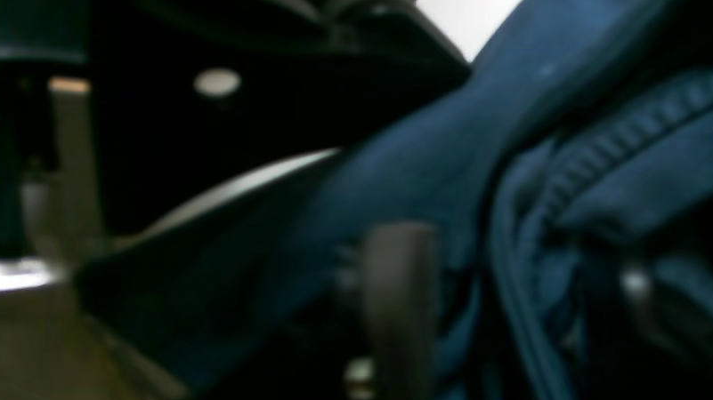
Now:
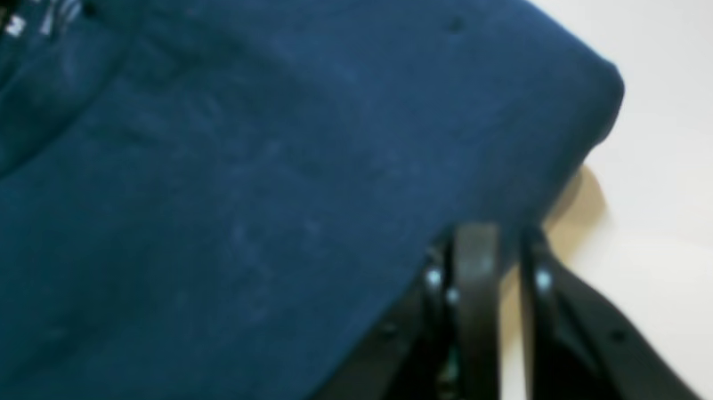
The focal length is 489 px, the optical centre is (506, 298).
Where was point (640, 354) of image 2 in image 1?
on the gripper
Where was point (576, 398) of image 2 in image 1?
on the gripper
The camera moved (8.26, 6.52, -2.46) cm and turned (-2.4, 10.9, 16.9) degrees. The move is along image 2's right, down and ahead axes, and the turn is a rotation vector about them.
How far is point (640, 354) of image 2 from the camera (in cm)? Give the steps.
In image 1: it moves with the camera, so can't triangulate
Depth: about 7.9 cm
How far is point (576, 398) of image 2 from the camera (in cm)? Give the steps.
In image 1: it moves with the camera, so can't triangulate
Depth: about 8.7 cm
